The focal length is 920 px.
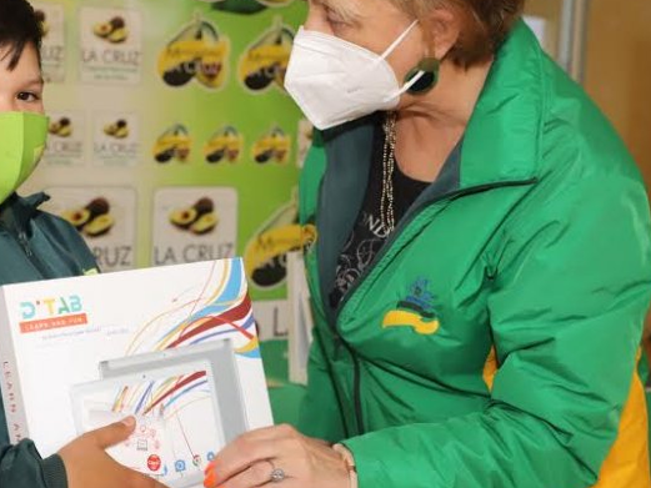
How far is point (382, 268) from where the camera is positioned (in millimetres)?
1479

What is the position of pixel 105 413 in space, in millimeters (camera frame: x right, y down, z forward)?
(-287, 222, 1184)

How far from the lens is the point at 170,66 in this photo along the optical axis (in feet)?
8.31

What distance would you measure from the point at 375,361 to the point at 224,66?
1325 millimetres

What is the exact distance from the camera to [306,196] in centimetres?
181

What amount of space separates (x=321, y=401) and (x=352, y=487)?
528 mm

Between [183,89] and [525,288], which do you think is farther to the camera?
[183,89]

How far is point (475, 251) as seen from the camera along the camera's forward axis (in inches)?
54.7

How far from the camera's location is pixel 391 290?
1.47 metres

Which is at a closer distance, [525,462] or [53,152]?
[525,462]

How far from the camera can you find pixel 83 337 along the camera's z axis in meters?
1.16

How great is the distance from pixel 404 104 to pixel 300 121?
125 cm

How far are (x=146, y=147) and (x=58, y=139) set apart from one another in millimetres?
253

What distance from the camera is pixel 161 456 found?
4.05 ft

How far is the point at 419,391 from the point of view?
59.6 inches

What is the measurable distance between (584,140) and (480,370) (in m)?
0.39

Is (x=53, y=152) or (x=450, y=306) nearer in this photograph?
(x=450, y=306)

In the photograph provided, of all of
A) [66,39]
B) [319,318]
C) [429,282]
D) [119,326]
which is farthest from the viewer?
[66,39]

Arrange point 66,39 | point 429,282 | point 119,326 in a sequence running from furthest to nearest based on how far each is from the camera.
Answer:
1. point 66,39
2. point 429,282
3. point 119,326

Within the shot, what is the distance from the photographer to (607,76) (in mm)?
6909

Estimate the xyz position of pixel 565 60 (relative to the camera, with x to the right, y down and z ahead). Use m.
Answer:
(1.12, -0.86, 4.46)

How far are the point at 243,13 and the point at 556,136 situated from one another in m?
1.44

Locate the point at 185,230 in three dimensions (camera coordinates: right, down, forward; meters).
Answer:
(-0.40, -0.04, 2.60)
